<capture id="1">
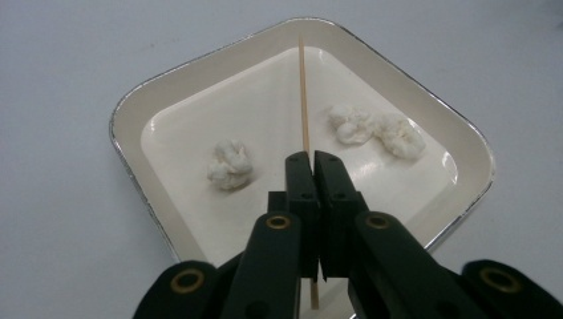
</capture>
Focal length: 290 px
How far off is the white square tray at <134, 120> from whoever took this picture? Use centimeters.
15.4

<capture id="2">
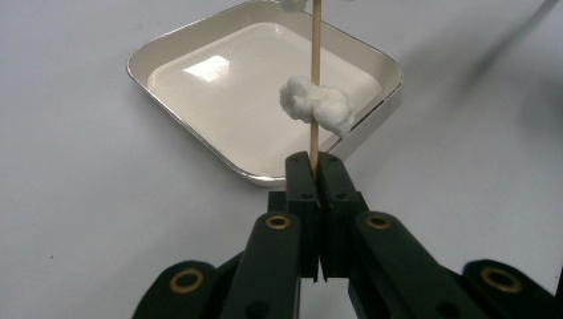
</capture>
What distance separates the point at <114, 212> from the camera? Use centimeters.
14.5

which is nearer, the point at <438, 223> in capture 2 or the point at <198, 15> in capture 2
point at <438, 223> in capture 2

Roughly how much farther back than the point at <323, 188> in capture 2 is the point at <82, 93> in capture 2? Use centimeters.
10.9

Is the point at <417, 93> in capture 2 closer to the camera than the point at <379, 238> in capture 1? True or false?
false

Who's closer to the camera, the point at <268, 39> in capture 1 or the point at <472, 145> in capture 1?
point at <472, 145> in capture 1

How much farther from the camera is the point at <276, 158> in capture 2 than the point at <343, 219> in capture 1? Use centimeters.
9.5

